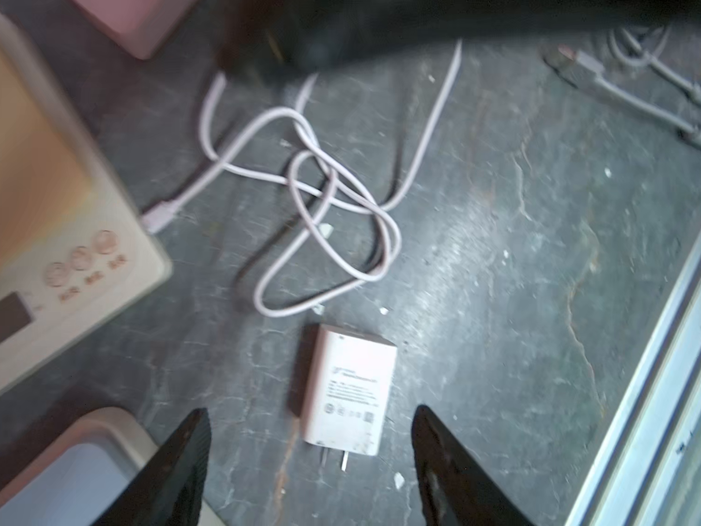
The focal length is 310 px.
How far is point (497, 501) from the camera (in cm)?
6.2
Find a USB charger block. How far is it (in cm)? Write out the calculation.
Location: (352, 368)
Edges: (308, 383), (388, 398)
Span in the image = √((388 − 308)² + (398 − 383)²) = 81 px
Physical span ≈ 4.7 cm
Depth = focal length × physical span ÷ span in the image = 310 × 4.7 ÷ 81 = 18.0 cm
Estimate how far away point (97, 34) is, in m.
0.20
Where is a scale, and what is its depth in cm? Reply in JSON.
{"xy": [95, 264], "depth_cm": 17.1}
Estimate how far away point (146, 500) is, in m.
0.06
